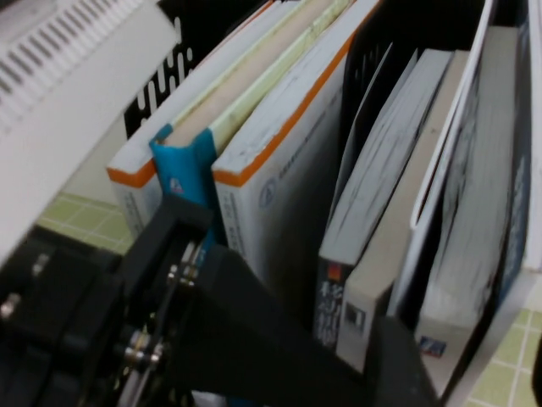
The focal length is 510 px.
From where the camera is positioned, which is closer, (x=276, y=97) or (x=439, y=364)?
(x=439, y=364)

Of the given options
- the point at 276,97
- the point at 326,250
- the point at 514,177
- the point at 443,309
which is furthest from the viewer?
the point at 276,97

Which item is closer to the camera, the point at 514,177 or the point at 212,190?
the point at 514,177

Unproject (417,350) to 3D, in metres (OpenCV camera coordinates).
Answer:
(0.028, 0.026, 0.093)

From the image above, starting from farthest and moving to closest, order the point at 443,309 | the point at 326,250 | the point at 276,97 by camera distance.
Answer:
the point at 276,97, the point at 326,250, the point at 443,309

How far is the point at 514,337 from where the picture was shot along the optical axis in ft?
1.383

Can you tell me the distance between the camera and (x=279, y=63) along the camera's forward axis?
249 mm

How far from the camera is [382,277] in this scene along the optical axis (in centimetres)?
18.1

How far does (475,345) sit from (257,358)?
6.5cm

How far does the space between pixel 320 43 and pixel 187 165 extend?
0.375 feet

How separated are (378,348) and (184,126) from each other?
14.7 centimetres

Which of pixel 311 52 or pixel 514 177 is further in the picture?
pixel 311 52

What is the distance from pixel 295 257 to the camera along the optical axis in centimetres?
28.0

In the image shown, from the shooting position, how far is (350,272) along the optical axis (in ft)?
0.632

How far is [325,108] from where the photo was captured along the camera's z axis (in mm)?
261

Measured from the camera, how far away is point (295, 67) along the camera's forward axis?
253 mm

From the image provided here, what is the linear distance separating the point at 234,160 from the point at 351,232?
5.4 cm

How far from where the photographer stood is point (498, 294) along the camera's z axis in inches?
5.49

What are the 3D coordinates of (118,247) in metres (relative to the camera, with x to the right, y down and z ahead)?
(-0.164, 0.042, 0.578)

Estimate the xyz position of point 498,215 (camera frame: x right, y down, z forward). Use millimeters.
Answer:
(74, 2, 164)

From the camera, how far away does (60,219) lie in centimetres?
63.5

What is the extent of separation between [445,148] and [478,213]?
2.3cm
